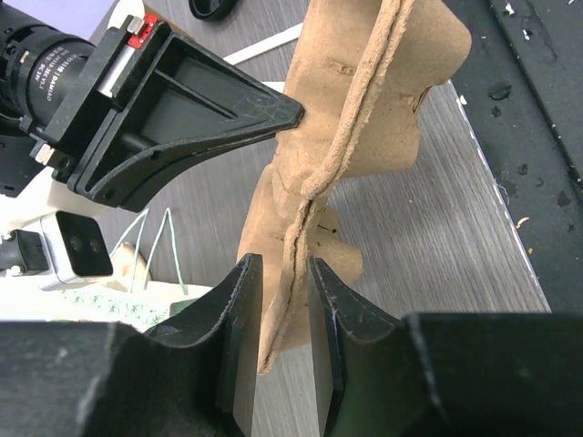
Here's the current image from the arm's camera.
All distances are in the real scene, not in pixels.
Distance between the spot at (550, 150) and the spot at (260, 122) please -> approx. 19.4 centimetres
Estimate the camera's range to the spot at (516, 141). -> approx. 25.0 centimetres
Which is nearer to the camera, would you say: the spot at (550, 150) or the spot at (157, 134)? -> the spot at (157, 134)
